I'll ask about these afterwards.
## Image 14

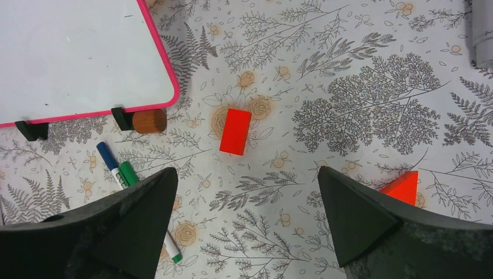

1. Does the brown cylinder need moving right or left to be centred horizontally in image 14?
right
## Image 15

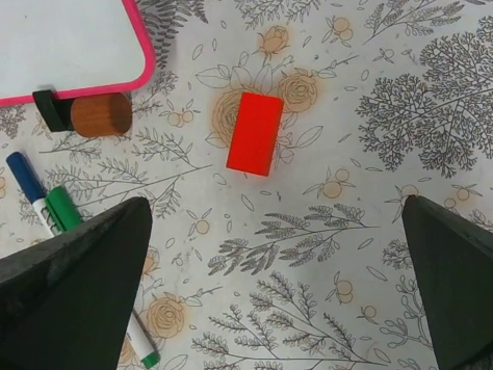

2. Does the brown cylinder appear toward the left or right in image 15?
left
